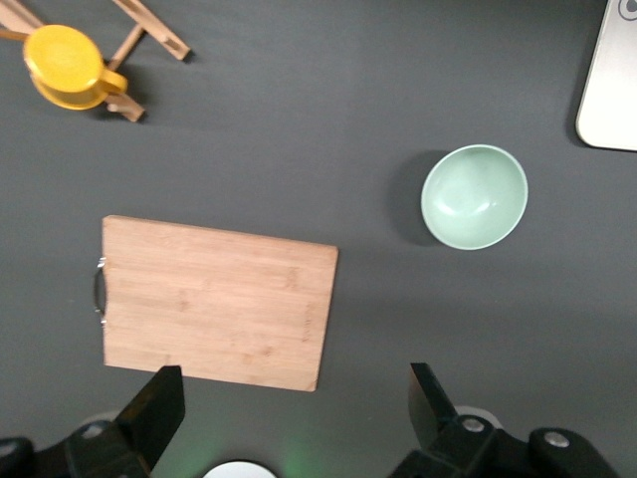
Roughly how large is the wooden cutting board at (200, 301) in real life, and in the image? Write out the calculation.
Real size ≈ 32.6 cm
Edge pixels: (106, 289), (326, 319)
Apparent size = √((326 - 106)² + (319 - 289)²) = 222 px
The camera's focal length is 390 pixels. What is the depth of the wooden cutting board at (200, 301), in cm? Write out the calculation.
Depth = focal length × real size / apparent size = 390 × 32.6 / 222 = 57.3 cm
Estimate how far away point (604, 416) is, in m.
0.634
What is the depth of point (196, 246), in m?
0.543
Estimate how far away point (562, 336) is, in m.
0.595
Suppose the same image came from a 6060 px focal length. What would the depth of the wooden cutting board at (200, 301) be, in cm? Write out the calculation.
Depth = focal length × real size / apparent size = 6060 × 32.6 / 222 = 889.9 cm
